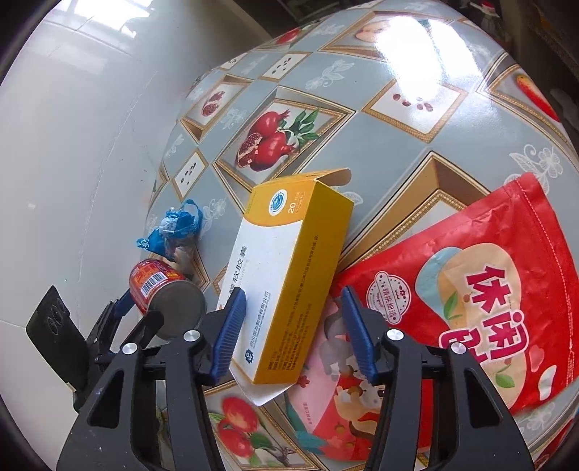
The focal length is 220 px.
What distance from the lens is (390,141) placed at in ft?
0.45

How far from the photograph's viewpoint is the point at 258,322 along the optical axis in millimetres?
106

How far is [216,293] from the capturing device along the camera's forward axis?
19.9 cm

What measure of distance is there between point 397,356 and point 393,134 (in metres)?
0.14

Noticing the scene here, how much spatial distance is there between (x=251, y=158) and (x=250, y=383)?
199mm

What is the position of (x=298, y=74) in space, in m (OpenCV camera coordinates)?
(0.003, -0.198, 0.217)

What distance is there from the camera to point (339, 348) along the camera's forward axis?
0.12 m

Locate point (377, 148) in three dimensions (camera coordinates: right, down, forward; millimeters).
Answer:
(58, -64, 142)

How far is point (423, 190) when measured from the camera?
0.12 metres

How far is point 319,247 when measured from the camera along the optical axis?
111 mm

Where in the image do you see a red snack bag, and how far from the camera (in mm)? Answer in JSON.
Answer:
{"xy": [467, 290], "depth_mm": 87}

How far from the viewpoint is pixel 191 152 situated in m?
0.30

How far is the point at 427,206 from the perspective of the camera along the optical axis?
0.12 metres

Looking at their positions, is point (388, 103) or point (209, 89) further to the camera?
point (209, 89)

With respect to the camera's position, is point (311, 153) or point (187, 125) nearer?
point (311, 153)

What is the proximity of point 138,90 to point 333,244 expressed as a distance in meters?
0.53

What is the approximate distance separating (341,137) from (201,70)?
0.58m

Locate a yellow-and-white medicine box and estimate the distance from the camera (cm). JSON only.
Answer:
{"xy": [286, 283], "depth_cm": 10.3}

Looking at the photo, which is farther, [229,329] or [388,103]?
[388,103]
